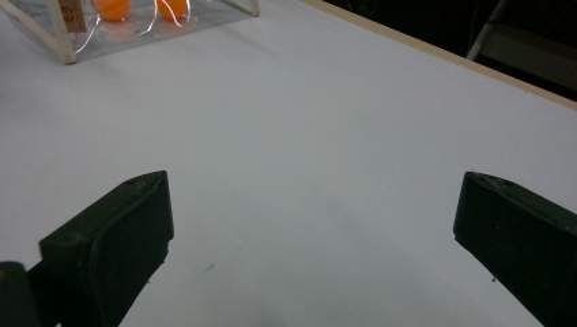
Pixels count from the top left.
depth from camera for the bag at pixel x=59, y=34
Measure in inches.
10.6
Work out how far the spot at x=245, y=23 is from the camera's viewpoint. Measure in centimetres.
39.4
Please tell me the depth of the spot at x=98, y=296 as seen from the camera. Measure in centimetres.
5.6
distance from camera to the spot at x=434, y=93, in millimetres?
318
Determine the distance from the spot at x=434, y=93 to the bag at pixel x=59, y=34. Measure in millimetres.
374
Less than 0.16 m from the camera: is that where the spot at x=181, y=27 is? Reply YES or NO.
NO
